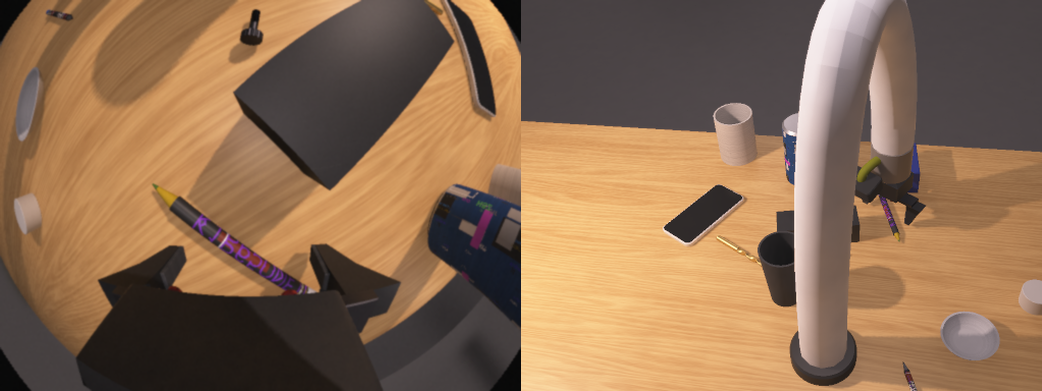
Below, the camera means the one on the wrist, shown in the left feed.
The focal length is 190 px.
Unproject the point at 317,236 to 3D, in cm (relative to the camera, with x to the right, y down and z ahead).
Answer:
(3.4, 2.5, 10.9)

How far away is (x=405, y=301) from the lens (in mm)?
132

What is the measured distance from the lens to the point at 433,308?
1.136 metres

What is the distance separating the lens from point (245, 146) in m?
0.095

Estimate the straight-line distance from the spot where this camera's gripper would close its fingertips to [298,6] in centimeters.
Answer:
15.5

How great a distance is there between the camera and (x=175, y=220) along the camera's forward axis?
0.346 feet

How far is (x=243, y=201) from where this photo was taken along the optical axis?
103 millimetres

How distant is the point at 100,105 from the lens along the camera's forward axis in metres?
0.085

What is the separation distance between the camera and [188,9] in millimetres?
70

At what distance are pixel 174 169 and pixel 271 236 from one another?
68 millimetres

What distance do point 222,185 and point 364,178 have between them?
8.2cm

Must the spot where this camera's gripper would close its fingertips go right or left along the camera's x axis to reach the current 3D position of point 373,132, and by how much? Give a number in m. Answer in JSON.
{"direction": "right", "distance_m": 0.048}

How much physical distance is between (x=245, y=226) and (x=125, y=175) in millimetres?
84

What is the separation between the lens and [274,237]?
0.356 feet

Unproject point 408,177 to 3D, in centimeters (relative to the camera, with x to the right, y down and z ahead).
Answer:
(10.1, -1.2, 9.9)

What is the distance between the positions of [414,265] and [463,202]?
0.073 metres

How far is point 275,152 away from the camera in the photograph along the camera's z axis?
0.315 feet

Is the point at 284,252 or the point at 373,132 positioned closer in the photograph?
the point at 373,132

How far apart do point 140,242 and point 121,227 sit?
0.018 m

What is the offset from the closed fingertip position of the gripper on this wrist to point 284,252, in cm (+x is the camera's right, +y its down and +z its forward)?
(2.3, 0.2, 1.0)

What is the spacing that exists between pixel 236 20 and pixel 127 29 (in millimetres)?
81

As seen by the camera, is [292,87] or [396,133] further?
[396,133]

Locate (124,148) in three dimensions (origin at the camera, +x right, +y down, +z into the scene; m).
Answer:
(-0.086, -0.029, 0.094)
